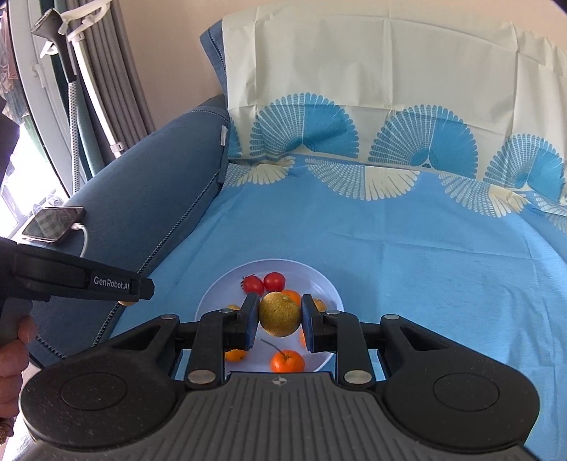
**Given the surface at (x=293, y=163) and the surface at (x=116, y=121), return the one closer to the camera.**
the surface at (x=293, y=163)

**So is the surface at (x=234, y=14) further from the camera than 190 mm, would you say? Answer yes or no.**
yes

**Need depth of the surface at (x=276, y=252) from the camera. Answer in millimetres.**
442 mm

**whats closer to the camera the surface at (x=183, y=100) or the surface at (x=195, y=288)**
the surface at (x=195, y=288)

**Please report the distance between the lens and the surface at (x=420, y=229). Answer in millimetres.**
430 mm

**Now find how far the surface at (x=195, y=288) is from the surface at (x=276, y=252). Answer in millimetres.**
145 mm

